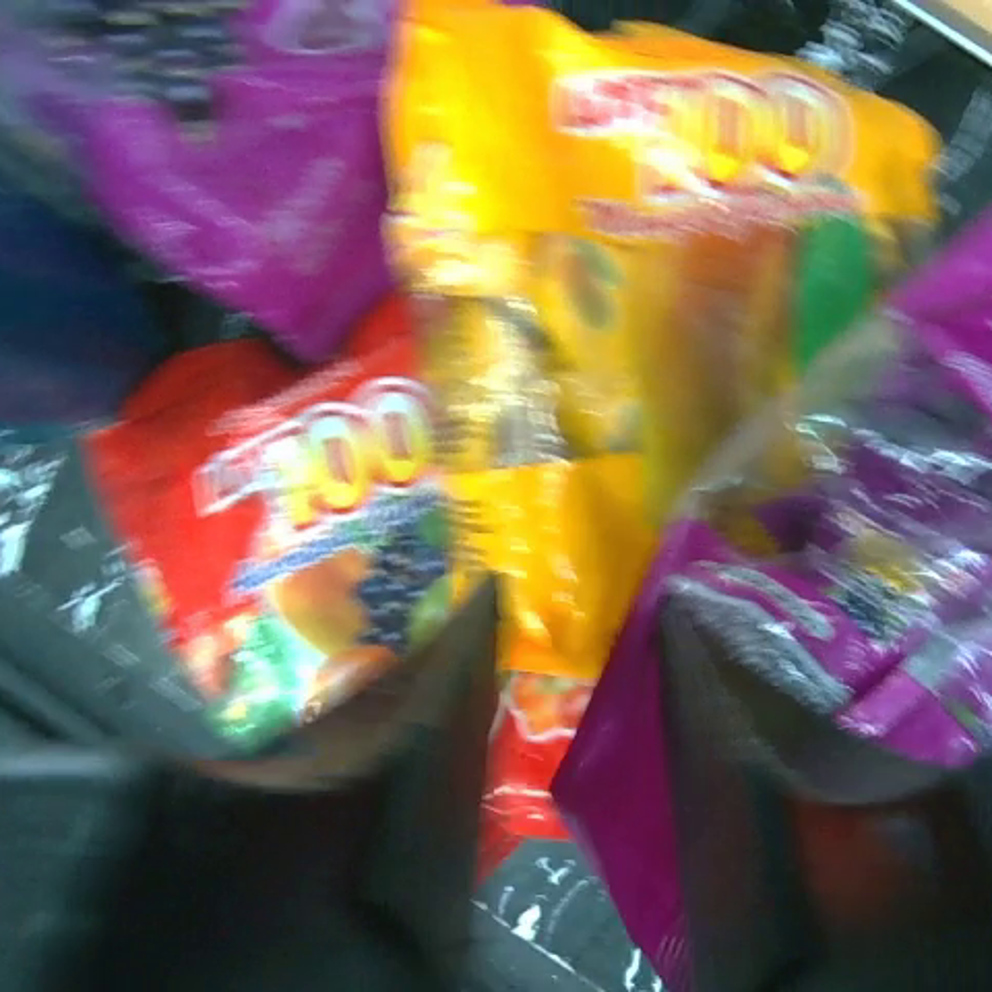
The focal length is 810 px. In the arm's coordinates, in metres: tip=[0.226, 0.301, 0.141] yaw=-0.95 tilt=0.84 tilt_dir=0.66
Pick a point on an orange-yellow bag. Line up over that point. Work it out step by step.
Orange-yellow bag: pixel (614, 197)
Spot straight below the gripper: (584, 588)
Error right in the picture ~ 0.008 m
Error up in the picture ~ 0.090 m
Picture right, in the arm's axes = (cos(yaw), sin(yaw)) = (cos(-0.95), sin(-0.95)) = (0.582, -0.813)
Picture up, in the arm's axes = (-sin(yaw), cos(yaw)) = (0.813, 0.582)
Move = error right * picture right + error up * picture up = 0.008 * (0.582, -0.813) + 0.090 * (0.813, 0.582) = (0.078, 0.046) m
Target = tip + move = (0.226, 0.301) + (0.078, 0.046) = (0.304, 0.347) m
Distance to move = sqrt(0.078**2 + 0.046**2) = 0.091 m
Lined up before the move (within 0.02 m)? 0.091 >= 0.02, so no
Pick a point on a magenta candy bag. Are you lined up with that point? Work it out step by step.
Magenta candy bag: pixel (215, 122)
Spot straight below the gripper: (584, 588)
Error right in the picture ~ -0.092 m
Error up in the picture ~ 0.115 m
Picture right, in the arm's axes = (cos(yaw), sin(yaw)) = (cos(-0.95), sin(-0.95)) = (0.582, -0.813)
Picture up, in the arm's axes = (-sin(yaw), cos(yaw)) = (0.813, 0.582)
Move = error right * picture right + error up * picture up = -0.092 * (0.582, -0.813) + 0.115 * (0.813, 0.582) = (0.040, 0.142) m
Target = tip + move = (0.226, 0.301) + (0.040, 0.142) = (0.266, 0.443) m
Distance to move = sqrt(0.040**2 + 0.142**2) = 0.148 m
Lined up (within 0.02 m)? 0.148 >= 0.02, so no
